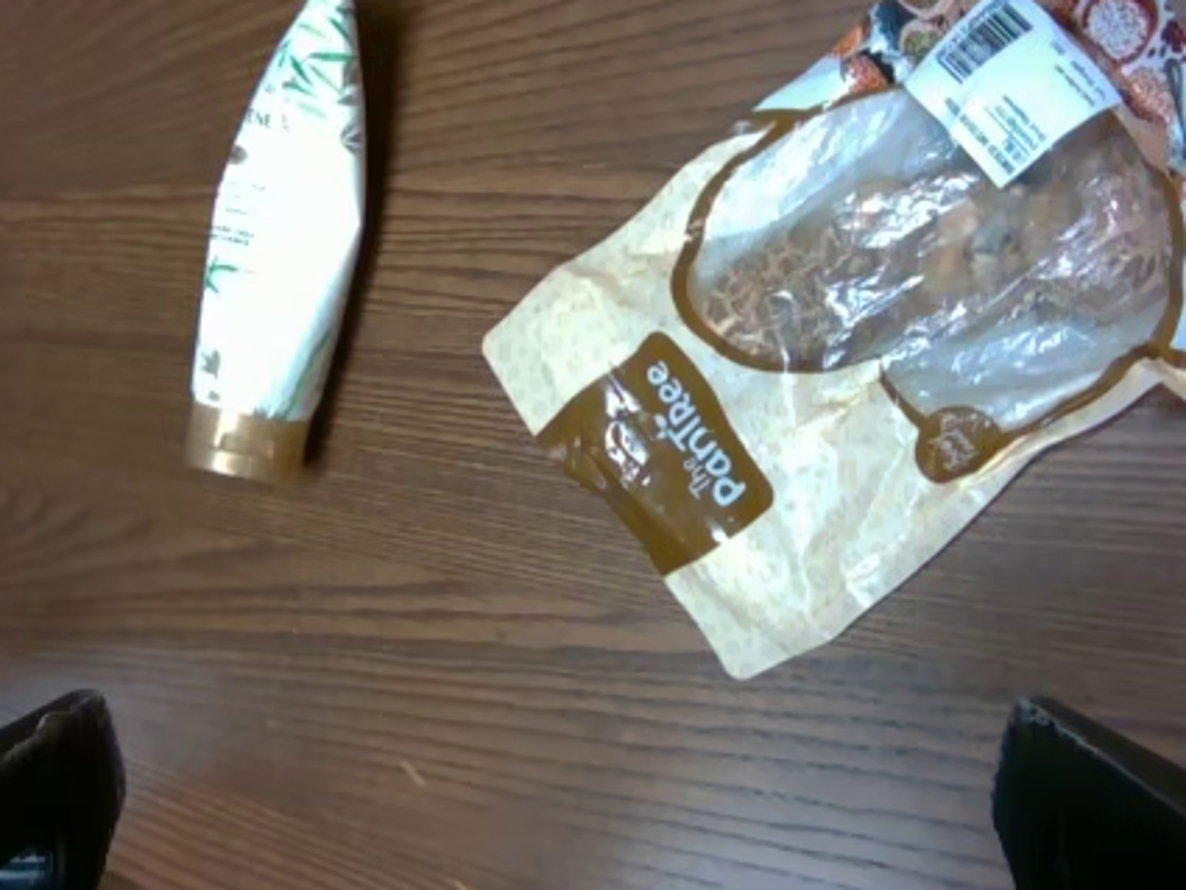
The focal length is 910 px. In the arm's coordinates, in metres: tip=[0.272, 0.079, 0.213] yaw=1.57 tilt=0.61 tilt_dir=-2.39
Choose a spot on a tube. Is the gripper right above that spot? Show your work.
Tube: at (286, 235)
Spot straight below the gripper: (839, 532)
Error right in the picture ≈ -0.212 m
Error up in the picture ≈ 0.106 m
Picture right, in the arm's axes = (cos(yaw), sin(yaw)) = (cos(1.57), sin(1.57)) = (0.001, 1.000)
Picture up, in the arm's axes = (-sin(yaw), cos(yaw)) = (-1.000, 0.001)
Move = error right × picture right + error up × picture up = -0.212 × (0.001, 1.000) + 0.106 × (-1.000, 0.001) = (-0.106, -0.212) m
New position = tip + move = (0.272, 0.079) + (-0.106, -0.212) = (0.166, -0.133) m
Length of the move = √((-0.106)² + (-0.212)²) = 0.237 m
Lined up (within 0.02 m)? 0.237 ≥ 0.02, so no
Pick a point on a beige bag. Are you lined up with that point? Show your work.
Beige bag: at (1003, 232)
Spot straight below the gripper: (839, 532)
Error right in the picture ≈ 0.045 m
Error up in the picture ≈ 0.087 m
Picture right, in the arm's axes = (cos(yaw), sin(yaw)) = (cos(1.57), sin(1.57)) = (0.001, 1.000)
Picture up, in the arm's axes = (-sin(yaw), cos(yaw)) = (-1.000, 0.001)
Move = error right × picture right + error up × picture up = 0.045 × (0.001, 1.000) + 0.087 × (-1.000, 0.001) = (-0.087, 0.045) m
New position = tip + move = (0.272, 0.079) + (-0.087, 0.045) = (0.185, 0.124) m
Length of the move = √((-0.087)² + 0.045²) = 0.098 m
Lined up (within 0.02 m)? 0.098 ≥ 0.02, so no
